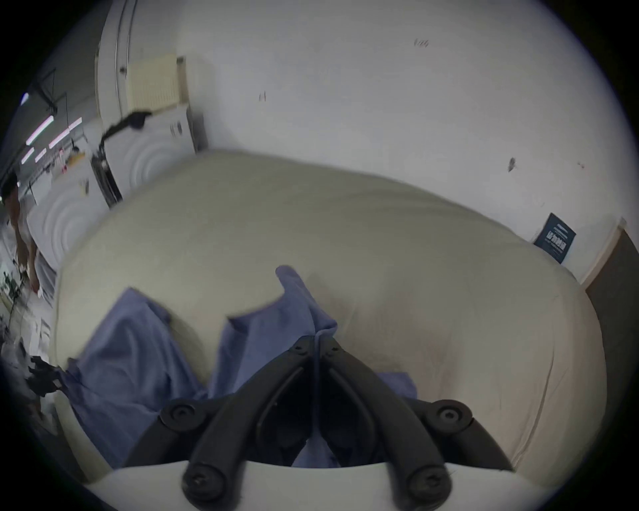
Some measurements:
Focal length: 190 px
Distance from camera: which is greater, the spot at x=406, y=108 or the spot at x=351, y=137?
the spot at x=351, y=137
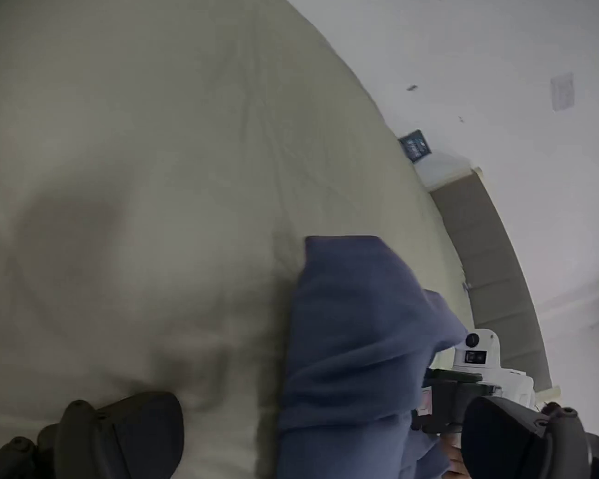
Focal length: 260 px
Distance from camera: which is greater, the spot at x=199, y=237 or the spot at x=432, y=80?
the spot at x=432, y=80
